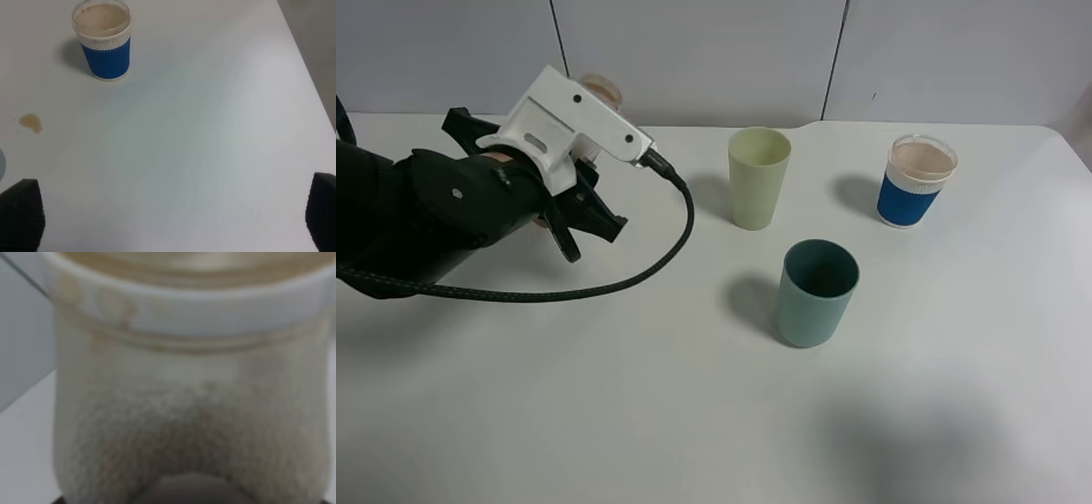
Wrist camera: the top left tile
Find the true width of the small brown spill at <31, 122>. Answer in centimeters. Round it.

2 centimeters

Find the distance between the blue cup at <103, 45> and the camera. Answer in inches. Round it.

16 inches

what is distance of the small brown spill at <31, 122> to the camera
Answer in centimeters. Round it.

41 centimeters

